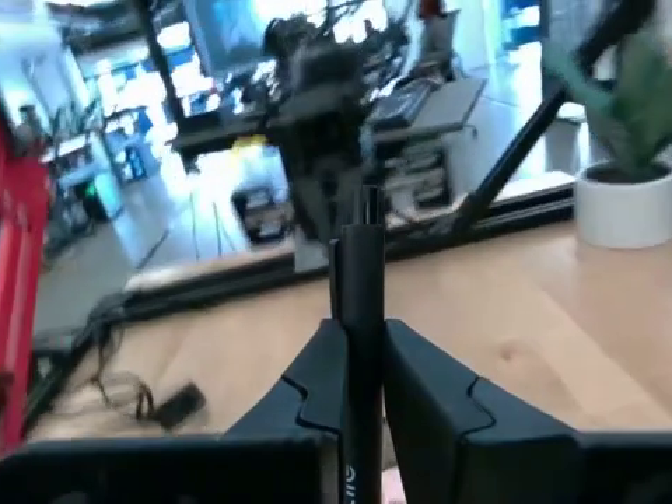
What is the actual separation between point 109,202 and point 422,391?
16.493 ft

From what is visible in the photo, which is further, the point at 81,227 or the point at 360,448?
the point at 81,227

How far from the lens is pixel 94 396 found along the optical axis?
0.47 meters

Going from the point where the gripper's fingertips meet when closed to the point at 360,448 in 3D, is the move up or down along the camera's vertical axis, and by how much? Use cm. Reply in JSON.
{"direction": "down", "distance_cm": 2.0}

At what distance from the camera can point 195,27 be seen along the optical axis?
101.5cm

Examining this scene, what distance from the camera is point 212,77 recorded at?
41.63 inches

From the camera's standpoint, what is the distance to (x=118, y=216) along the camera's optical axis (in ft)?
15.07

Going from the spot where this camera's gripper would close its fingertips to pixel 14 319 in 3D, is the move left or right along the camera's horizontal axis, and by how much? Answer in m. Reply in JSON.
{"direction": "left", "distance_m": 0.215}

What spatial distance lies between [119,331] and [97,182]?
444.6 centimetres

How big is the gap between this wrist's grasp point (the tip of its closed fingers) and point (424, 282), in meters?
0.43

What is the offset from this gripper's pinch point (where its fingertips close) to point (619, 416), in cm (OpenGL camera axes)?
(18.8, -9.3, -20.4)

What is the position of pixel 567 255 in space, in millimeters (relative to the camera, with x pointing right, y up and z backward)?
(258, -4, -513)

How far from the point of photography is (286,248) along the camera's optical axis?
2.190 ft

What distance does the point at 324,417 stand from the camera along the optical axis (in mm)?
62

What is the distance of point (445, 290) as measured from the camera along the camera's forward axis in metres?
0.51

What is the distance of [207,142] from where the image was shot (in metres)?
1.16

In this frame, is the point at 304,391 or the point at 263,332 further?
the point at 263,332

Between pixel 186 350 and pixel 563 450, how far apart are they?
52.2cm

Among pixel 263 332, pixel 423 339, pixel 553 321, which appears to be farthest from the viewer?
pixel 263 332

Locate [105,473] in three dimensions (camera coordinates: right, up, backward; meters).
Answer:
(-0.018, -0.018, -0.035)

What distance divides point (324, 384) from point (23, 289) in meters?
0.30

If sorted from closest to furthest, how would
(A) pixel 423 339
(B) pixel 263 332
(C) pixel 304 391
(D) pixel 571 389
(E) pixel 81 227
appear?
(C) pixel 304 391 < (A) pixel 423 339 < (D) pixel 571 389 < (B) pixel 263 332 < (E) pixel 81 227

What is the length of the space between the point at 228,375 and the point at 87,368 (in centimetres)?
19.7

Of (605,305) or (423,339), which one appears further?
(605,305)

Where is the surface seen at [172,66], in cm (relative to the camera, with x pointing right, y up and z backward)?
(-42.7, 48.5, -117.2)

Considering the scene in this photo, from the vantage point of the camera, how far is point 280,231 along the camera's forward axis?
39.8cm

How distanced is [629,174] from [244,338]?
17.96 inches
